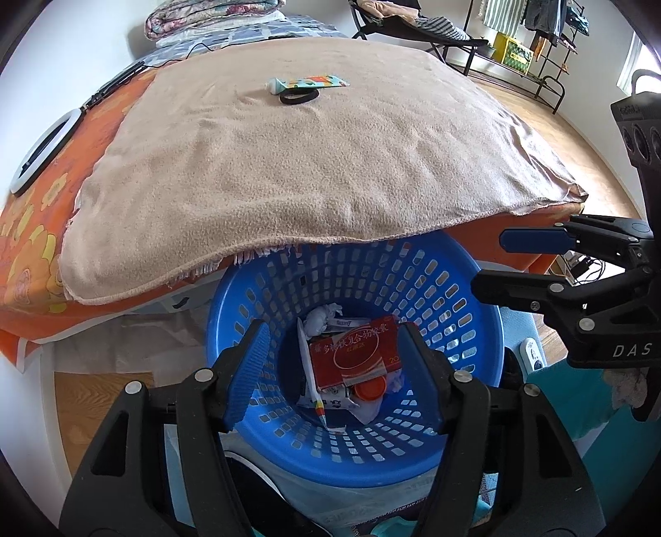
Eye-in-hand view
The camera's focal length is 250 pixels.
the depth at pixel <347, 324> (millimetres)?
384
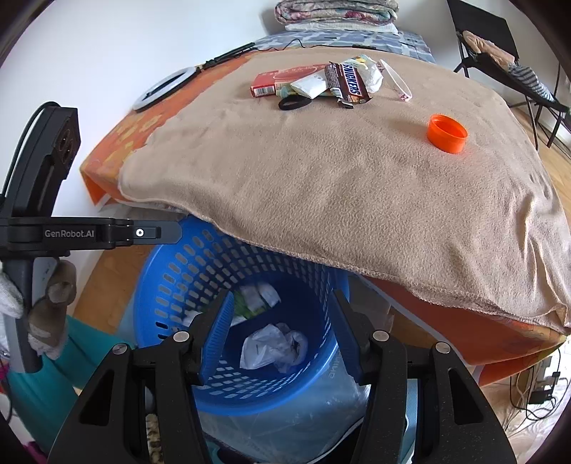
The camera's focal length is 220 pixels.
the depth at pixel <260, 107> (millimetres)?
258
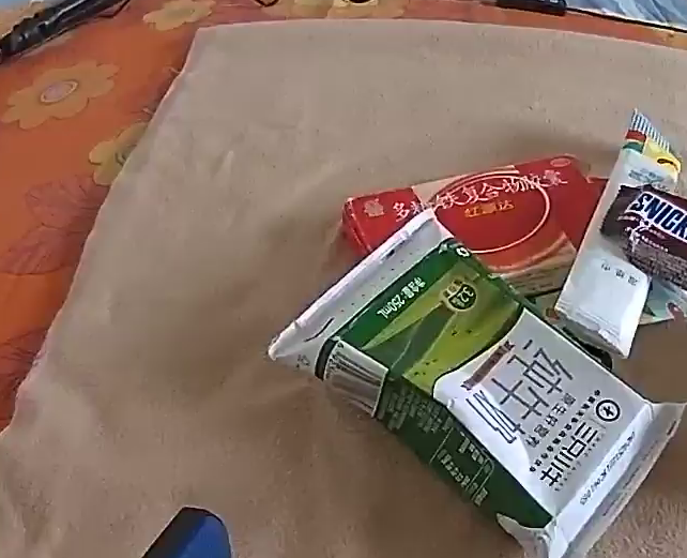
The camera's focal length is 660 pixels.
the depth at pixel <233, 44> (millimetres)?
490
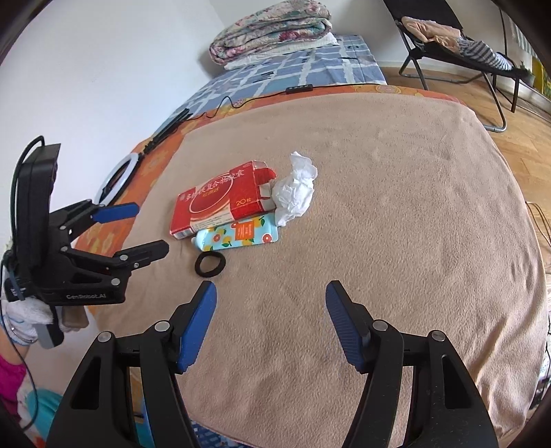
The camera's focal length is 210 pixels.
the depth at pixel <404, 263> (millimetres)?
161
